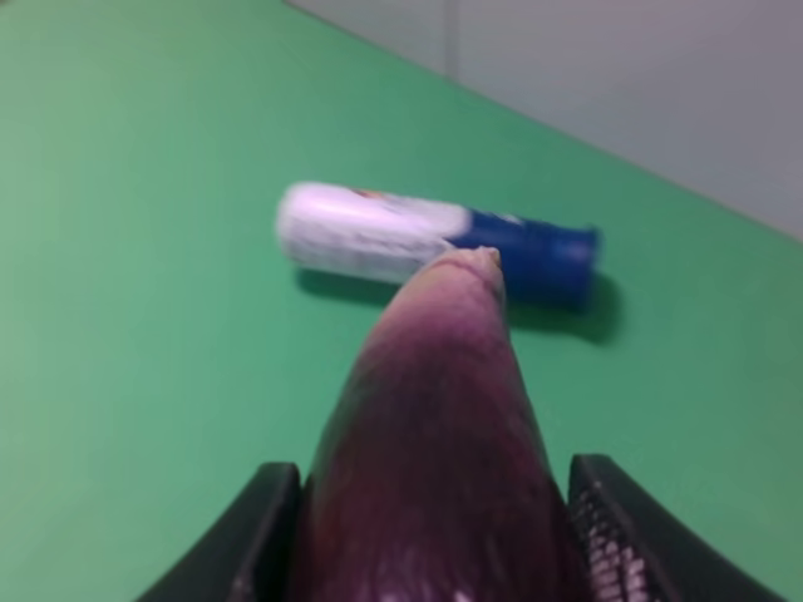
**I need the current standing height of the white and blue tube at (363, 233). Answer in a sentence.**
It's 4.9 cm tall.

